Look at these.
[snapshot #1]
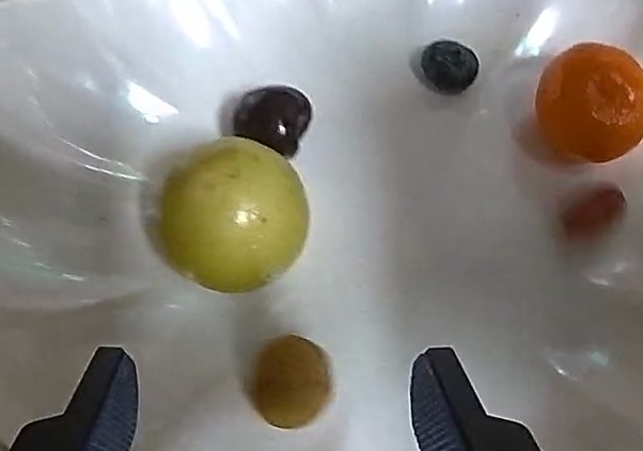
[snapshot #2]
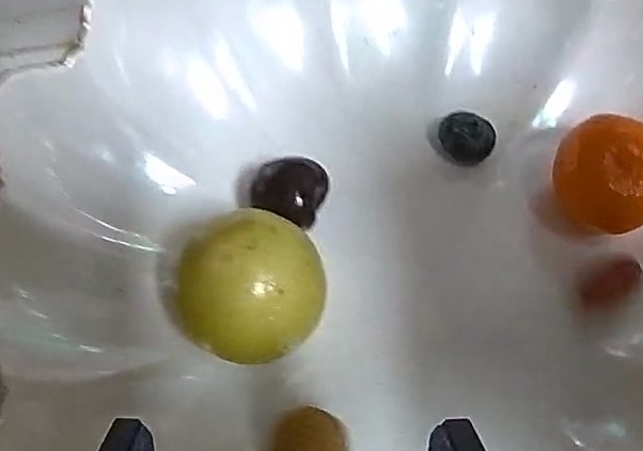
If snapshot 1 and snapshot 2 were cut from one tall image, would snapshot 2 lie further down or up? up
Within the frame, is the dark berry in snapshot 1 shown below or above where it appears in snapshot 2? above
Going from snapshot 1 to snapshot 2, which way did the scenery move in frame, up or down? down
